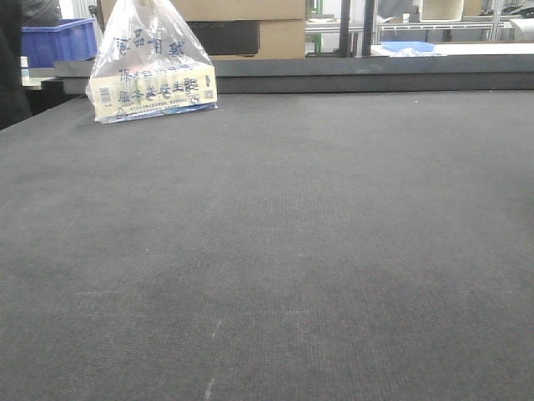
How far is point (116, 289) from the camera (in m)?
0.306
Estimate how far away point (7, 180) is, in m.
0.525
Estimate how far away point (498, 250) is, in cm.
35.1
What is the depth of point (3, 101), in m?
1.126
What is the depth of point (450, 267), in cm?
32.6
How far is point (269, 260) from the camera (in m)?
0.342
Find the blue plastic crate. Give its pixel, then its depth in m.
(72, 38), 1.802 m
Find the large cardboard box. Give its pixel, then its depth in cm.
(282, 23), 97.9 cm
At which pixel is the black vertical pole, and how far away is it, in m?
(345, 18), 1.958 m
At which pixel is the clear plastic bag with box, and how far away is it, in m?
(158, 68), 0.790 m
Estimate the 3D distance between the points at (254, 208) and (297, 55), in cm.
67.8
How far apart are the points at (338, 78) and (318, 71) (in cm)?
5.1
